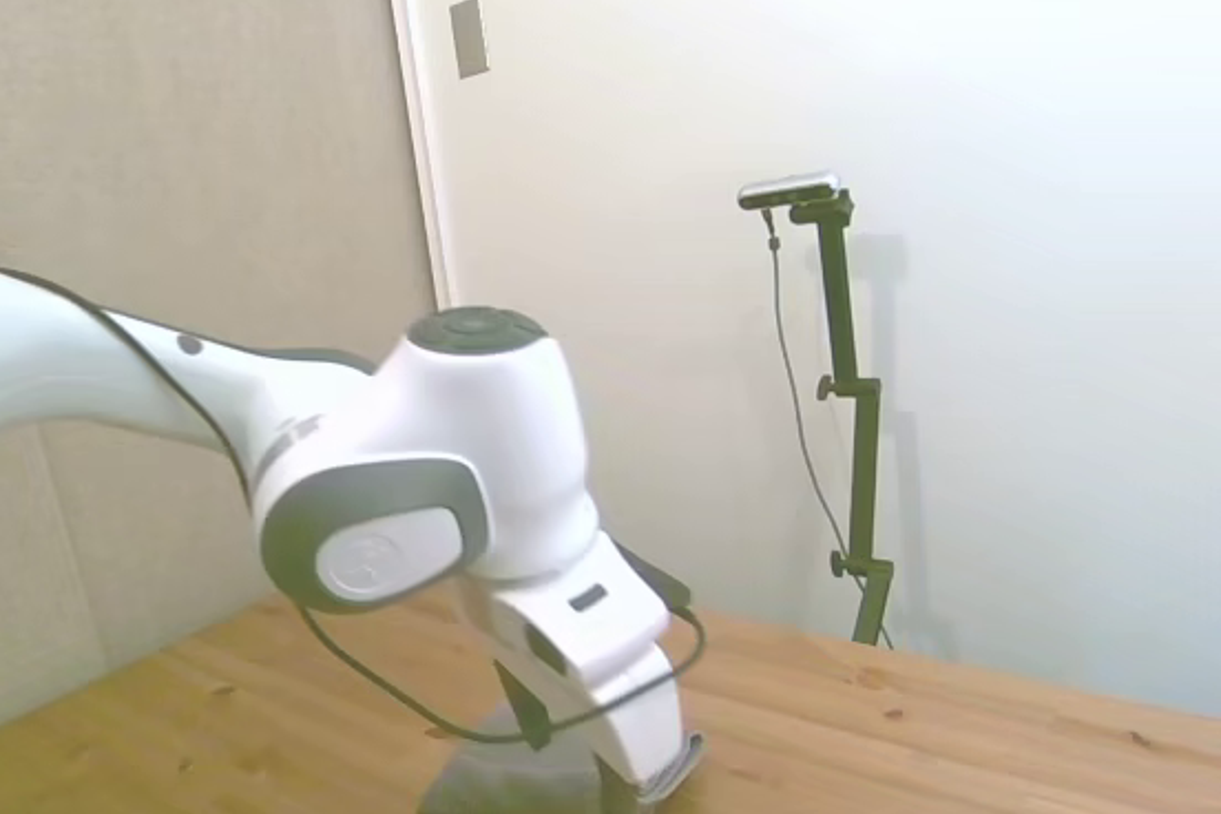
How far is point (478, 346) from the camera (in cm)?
40.7
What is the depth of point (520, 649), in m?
0.538
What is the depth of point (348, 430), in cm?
41.3
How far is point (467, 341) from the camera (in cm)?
41.0
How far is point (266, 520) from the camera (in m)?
0.409
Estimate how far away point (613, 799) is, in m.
0.540
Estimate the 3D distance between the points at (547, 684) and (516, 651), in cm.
3.1
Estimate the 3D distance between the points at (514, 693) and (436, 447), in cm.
26.4
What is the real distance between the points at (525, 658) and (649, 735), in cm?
10.3
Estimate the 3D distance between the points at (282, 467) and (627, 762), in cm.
24.3
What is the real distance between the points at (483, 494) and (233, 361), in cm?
16.9
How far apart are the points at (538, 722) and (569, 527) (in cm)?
22.4
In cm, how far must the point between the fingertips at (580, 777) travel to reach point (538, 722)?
4.7
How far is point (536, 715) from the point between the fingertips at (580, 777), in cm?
5.1
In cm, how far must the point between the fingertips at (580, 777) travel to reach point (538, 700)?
5.9
